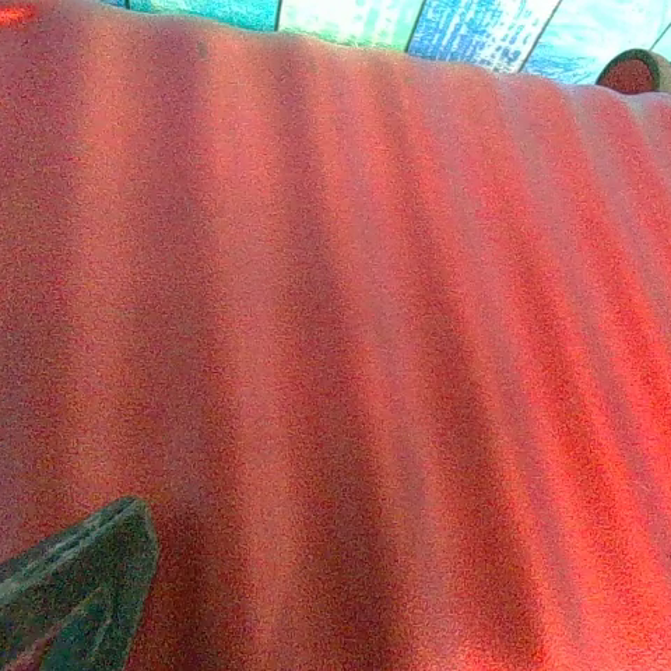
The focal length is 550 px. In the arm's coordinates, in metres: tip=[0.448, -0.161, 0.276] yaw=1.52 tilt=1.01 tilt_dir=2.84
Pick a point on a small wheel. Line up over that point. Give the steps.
Small wheel: at (636, 70)
Spot straight below the gripper: (380, 540)
Gap right in the picture ≈ 0.149 m
Gap up in the picture ≈ 0.250 m
Picture right, in the arm's axes = (cos(yaw), sin(yaw)) = (cos(1.52), sin(1.52)) = (0.051, 0.999)
Picture up, in the arm's axes = (-sin(yaw), cos(yaw)) = (-0.999, 0.051)
Move = gap right × picture right + gap up × picture up = 0.149 × (0.051, 0.999) + 0.250 × (-0.999, 0.051) = (-0.242, 0.162) m
New position = tip + move = (0.448, -0.161) + (-0.242, 0.162) = (0.206, 0.001) m
Length of the move = √((-0.242)² + 0.162²) = 0.291 m
Lined up before the move (within 0.02 m)? 0.291 ≥ 0.02, so no
